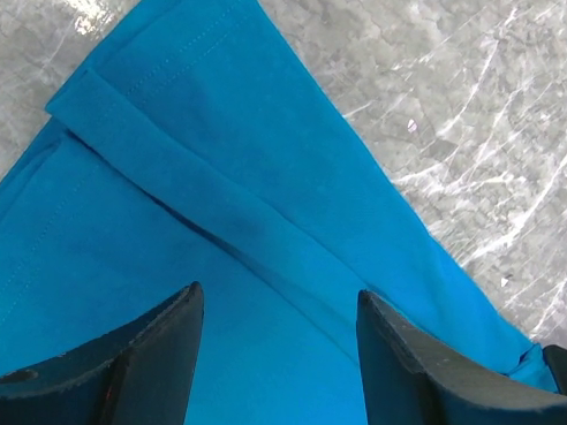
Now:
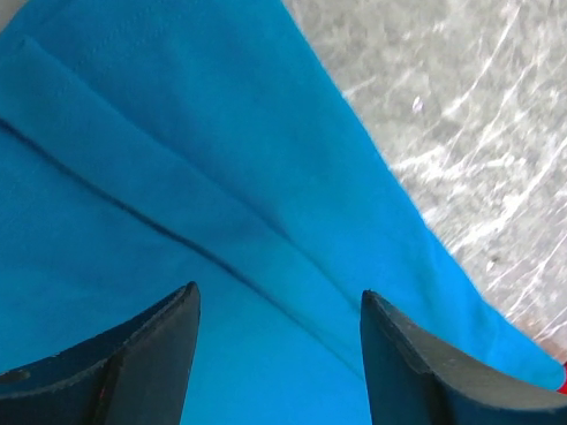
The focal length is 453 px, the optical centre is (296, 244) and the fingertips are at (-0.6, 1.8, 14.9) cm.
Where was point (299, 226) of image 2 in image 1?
[312, 228]
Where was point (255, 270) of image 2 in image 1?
[274, 267]
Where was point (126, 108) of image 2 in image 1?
[163, 124]
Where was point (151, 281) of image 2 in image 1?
[183, 273]
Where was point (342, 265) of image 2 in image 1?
[353, 268]
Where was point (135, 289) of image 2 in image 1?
[169, 280]
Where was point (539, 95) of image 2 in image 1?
[530, 117]
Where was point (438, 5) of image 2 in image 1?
[421, 41]
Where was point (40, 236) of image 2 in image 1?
[96, 228]
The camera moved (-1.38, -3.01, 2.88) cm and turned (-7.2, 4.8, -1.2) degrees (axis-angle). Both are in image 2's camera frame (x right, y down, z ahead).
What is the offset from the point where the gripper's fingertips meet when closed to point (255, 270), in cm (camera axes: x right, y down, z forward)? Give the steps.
Same point in image 1: (274, 267)
Lens distortion: small
Corrected for the turn = (274, 267) rotated by (7.2, -4.8, 1.2) degrees = (236, 209)
Disparity in y = 209 - 270 = -61 px
Pixels from centre = 209 - 244 = -35 px
Depth = (focal length * move down - pixels from centre * move ahead) / disparity = (453 * (-3.01) - (-35) * 2.88) / (-61) = (-1363.53 - (-100.8)) / (-61) = -1262.73 / (-61) = 20.7 cm
Right of the camera = (x - centre x) * depth / focal length = (255 - 296) * 20.7 / 453 = -1.9 cm
Down from the camera = (y - centre y) * depth / focal length = (270 - 244) * 20.7 / 453 = 1.2 cm
Offset = (right, down, depth) - fingertips = (-1.9, 1.2, 20.7) - (-0.6, 1.8, 14.9) = (-1.3, -0.6, 5.8) cm
Between the fingers? no
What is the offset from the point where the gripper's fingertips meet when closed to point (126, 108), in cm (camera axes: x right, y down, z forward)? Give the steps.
Same point in image 1: (163, 124)
Lens distortion: small
Corrected for the turn = (163, 124) rotated by (7.2, -4.8, 1.2) degrees = (117, 53)
Disparity in y = 53 - 108 = -55 px
Pixels from centre = 53 - 244 = -191 px
Depth = (focal length * move down - pixels from centre * move ahead) / disparity = (453 * (-3.01) - (-191) * 2.88) / (-55) = (-1363.53 - (-550.08)) / (-55) = -813.45 / (-55) = 14.8 cm
Right of the camera = (x - centre x) * depth / focal length = (126 - 296) * 14.8 / 453 = -5.6 cm
Down from the camera = (y - centre y) * depth / focal length = (108 - 244) * 14.8 / 453 = -4.4 cm
Offset = (right, down, depth) - fingertips = (-5.6, -4.4, 14.8) - (-0.6, 1.8, 14.9) = (-5.0, -6.2, -0.1) cm
Between the fingers? no
